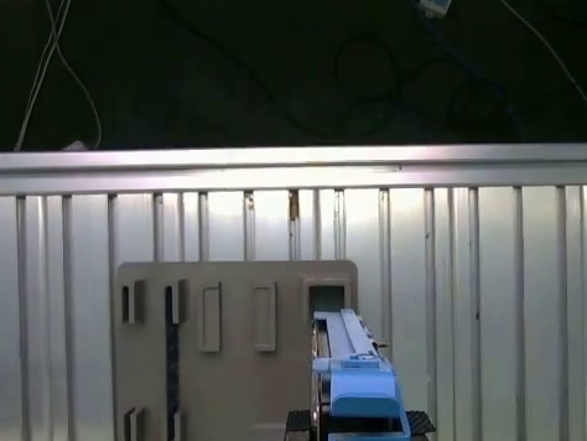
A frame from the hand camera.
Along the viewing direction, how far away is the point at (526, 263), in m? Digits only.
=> 0.42
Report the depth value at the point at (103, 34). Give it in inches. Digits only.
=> 52
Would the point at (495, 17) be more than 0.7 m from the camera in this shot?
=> Yes
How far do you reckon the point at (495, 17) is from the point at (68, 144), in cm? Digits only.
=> 116
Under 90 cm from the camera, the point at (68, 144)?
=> No
